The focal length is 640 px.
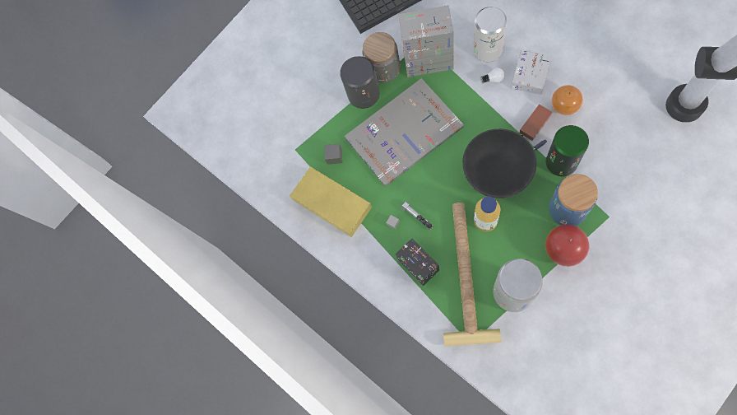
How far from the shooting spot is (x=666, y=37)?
1396mm

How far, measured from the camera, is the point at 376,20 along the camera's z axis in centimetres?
148.6

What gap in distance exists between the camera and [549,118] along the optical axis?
54.20 inches

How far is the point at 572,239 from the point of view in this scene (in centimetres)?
122.0

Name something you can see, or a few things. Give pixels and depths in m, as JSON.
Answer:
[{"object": "bottle", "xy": [487, 214], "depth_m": 1.231}, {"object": "box", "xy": [417, 262], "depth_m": 1.265}, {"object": "jar", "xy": [517, 285], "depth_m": 1.132}, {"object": "book", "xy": [404, 132], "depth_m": 1.398}]

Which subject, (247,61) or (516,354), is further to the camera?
(247,61)

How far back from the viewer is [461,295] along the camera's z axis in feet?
4.181

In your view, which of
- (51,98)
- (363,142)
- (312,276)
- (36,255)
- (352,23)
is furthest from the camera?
(51,98)

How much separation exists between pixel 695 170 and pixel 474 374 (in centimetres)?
61.6

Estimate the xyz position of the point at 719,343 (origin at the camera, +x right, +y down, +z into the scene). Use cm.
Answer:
(66.3, 25.7, 120.5)

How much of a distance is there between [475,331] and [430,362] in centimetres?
87.7

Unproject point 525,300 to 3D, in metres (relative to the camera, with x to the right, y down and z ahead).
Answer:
(0.280, 0.167, 1.140)

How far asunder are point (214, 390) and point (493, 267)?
1248 mm

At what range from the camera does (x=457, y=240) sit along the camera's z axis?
1304 mm

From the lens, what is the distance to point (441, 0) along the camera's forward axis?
4.906ft

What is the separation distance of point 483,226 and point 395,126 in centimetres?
30.1

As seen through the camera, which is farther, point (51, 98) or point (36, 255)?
point (51, 98)

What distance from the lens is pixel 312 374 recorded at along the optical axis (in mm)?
1118
